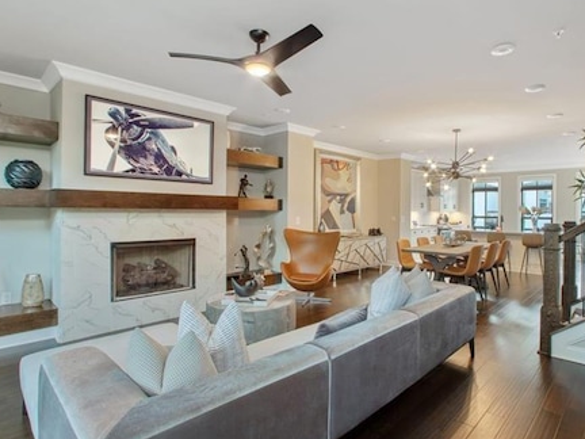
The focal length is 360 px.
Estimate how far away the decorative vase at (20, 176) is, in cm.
361.5
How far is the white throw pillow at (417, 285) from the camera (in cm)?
300.0
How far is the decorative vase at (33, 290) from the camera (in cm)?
371.5
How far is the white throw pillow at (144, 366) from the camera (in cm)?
146.4
